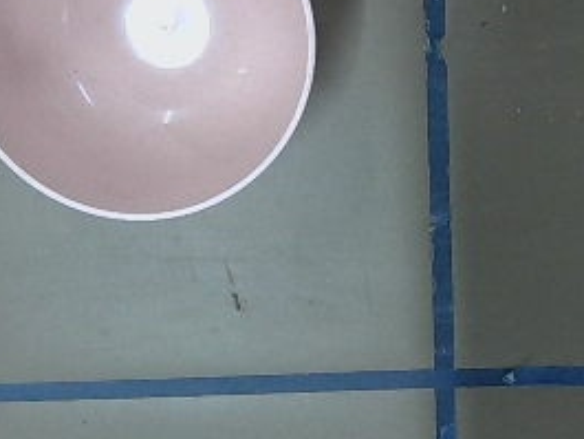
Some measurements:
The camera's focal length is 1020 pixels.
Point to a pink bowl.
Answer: [135, 38]
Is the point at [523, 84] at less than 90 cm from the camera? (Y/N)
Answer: Y
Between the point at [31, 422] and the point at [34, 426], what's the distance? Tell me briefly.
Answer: About 0.3 cm, straight-line.
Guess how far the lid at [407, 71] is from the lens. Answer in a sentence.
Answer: I'd need a view that shows the lid, and this one doesn't.
